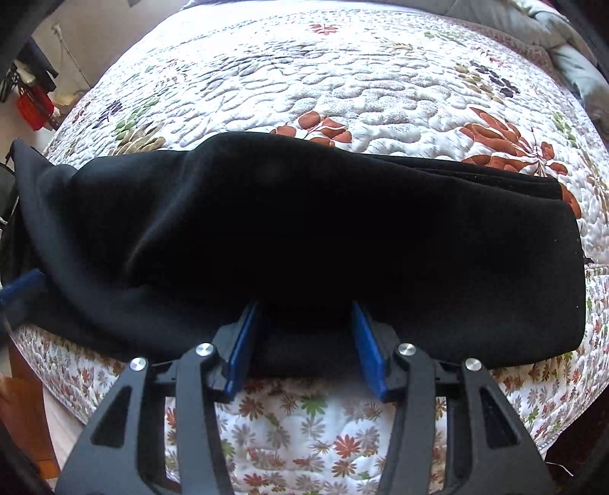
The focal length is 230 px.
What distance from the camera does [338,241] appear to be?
11.0 cm

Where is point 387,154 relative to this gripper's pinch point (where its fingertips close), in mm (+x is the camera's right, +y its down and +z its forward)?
(53, -100, 11)

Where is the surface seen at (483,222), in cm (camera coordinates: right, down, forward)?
(9.7, -1.5, 10.1)

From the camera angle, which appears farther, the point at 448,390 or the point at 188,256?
the point at 188,256

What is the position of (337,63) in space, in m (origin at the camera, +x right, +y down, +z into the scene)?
(0.033, -0.196, 0.186)

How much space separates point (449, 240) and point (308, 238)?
0.242 ft

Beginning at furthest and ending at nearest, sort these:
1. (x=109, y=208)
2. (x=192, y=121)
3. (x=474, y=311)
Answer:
(x=192, y=121)
(x=109, y=208)
(x=474, y=311)

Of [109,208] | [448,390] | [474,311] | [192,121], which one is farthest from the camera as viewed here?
[192,121]

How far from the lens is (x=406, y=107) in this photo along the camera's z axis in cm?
15.3

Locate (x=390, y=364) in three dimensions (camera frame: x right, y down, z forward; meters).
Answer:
(0.030, 0.041, 0.072)

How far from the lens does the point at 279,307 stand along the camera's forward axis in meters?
0.116

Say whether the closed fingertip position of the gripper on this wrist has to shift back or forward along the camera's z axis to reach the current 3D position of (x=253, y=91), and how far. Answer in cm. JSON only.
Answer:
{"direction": "forward", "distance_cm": 5.3}

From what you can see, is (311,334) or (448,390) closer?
(448,390)

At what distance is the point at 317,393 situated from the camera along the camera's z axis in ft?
0.335

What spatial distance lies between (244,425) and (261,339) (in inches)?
2.08

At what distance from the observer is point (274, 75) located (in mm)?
190

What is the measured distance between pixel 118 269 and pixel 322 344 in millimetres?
144

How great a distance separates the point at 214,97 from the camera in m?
0.188

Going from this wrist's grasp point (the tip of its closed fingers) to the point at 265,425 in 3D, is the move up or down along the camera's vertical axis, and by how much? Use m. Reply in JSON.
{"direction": "down", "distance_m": 0.056}

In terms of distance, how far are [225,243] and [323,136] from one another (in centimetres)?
10.0

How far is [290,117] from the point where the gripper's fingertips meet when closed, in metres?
0.144

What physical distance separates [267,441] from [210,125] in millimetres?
233

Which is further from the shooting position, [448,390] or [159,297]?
[159,297]

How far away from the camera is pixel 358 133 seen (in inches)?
5.81

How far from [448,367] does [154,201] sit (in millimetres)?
182

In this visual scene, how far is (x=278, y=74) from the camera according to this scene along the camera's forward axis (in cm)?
19.0

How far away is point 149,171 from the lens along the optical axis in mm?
132
